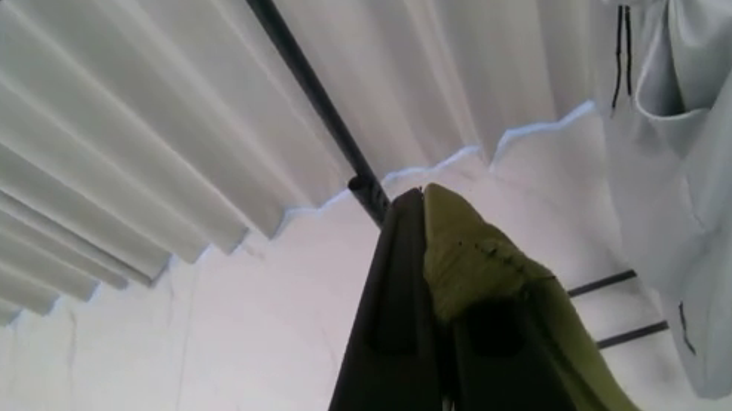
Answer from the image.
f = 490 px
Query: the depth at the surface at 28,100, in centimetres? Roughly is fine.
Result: 118 cm
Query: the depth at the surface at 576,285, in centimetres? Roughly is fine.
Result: 119 cm
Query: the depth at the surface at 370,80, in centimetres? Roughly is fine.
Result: 131 cm
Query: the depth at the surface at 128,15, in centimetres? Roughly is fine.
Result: 110 cm
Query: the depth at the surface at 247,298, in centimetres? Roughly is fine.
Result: 161 cm
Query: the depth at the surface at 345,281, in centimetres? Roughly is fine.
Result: 149 cm
